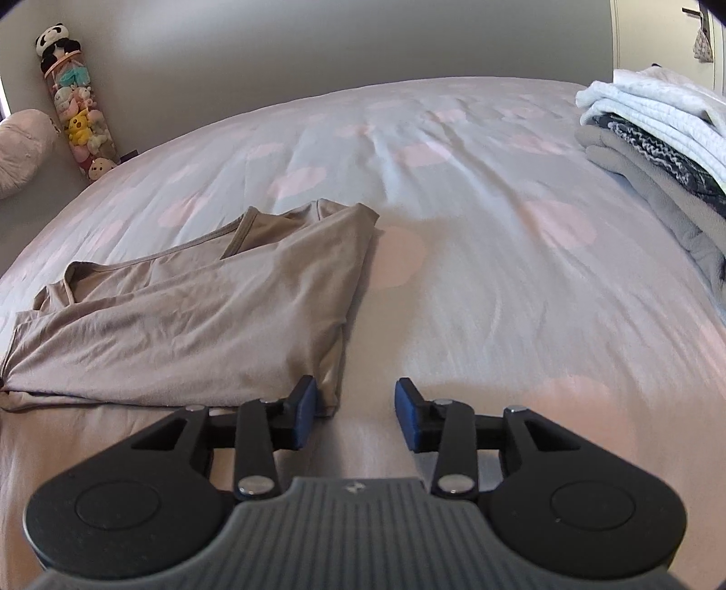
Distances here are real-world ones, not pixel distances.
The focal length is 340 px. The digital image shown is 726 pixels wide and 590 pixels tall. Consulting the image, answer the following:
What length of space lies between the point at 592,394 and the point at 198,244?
1.114 ft

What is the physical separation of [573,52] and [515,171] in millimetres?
1913

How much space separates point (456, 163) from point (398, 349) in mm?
246

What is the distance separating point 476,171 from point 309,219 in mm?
178

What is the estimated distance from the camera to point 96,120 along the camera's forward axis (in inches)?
52.44

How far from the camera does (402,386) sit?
0.412 ft

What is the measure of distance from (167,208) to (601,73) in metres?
2.320

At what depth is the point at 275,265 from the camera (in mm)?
221

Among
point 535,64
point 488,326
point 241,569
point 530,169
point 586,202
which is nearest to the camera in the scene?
point 241,569

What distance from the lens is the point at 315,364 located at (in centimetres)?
17.0

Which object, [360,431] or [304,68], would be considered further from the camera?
[304,68]

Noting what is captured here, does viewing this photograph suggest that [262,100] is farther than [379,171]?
Yes

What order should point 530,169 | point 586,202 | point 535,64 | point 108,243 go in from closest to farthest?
point 586,202 → point 530,169 → point 108,243 → point 535,64

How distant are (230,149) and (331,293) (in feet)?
1.669

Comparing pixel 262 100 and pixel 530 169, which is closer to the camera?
pixel 530 169

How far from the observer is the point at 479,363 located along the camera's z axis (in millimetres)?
167

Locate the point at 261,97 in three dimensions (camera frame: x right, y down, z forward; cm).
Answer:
(-51.1, -108.7, 149.1)

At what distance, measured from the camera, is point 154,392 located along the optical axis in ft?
0.573

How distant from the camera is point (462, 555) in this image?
39 millimetres

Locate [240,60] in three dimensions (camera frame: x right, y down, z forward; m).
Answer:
(-0.608, -1.263, 1.341)

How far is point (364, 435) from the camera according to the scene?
0.151m

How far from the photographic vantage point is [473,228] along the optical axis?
0.249 metres

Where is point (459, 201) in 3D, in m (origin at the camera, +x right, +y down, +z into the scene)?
(0.089, -0.091, 0.280)
